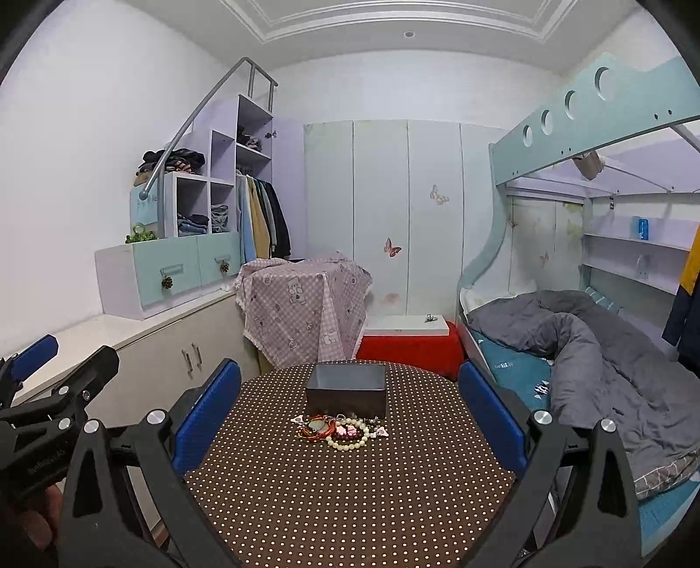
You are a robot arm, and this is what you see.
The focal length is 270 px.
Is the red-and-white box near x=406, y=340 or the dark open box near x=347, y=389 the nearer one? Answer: the dark open box
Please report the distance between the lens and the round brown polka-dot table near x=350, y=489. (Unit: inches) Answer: 11.4 inches
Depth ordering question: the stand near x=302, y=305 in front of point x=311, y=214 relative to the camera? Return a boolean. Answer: true
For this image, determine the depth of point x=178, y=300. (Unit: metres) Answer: 0.992 metres
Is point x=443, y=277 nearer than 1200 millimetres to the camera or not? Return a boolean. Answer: false
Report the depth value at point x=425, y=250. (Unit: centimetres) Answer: 185.5 centimetres
